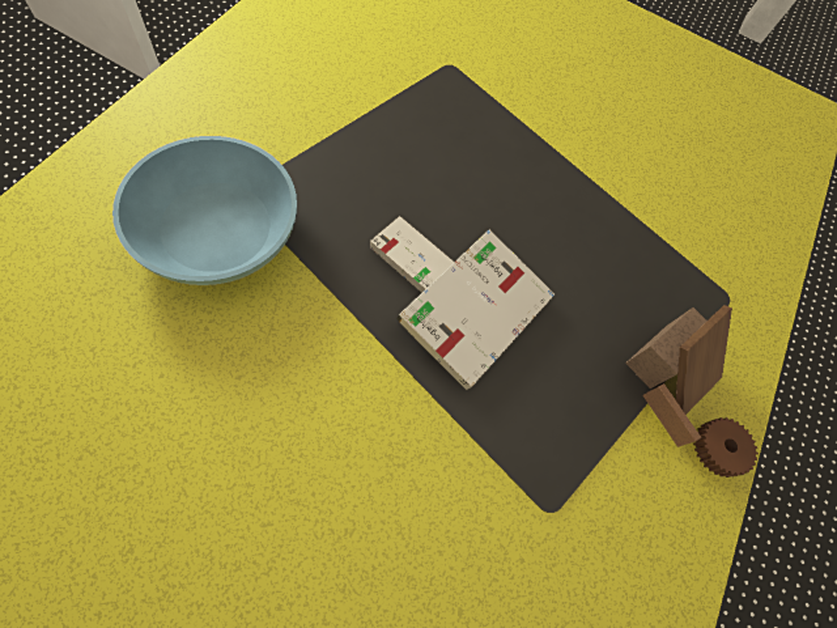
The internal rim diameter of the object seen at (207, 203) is 146 millimeters.
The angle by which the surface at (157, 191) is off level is 46°.
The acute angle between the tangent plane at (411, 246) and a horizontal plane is 0°.
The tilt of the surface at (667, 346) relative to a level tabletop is 0°.
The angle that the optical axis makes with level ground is 65°.
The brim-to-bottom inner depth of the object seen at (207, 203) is 35 millimeters.
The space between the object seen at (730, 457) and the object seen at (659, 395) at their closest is 11 millimeters.
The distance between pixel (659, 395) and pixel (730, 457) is 80 millimeters.
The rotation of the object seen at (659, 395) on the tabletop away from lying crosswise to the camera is 63°.
